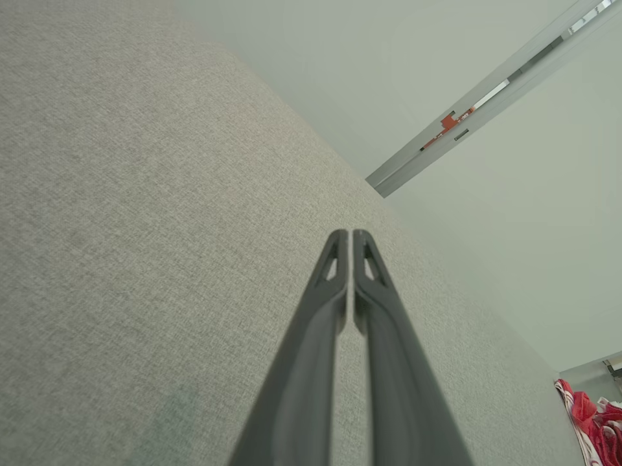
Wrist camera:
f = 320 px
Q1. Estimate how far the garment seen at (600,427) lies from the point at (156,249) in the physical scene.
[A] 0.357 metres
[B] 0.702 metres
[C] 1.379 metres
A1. B

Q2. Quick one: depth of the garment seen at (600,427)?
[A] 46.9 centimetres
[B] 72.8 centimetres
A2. A

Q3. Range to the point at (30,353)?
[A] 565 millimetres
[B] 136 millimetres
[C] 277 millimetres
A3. B

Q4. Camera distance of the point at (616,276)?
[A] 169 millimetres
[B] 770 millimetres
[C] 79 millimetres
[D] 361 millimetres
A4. B

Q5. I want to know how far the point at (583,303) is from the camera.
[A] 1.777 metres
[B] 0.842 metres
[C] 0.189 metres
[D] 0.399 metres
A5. B

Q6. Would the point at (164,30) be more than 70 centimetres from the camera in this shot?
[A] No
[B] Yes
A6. A

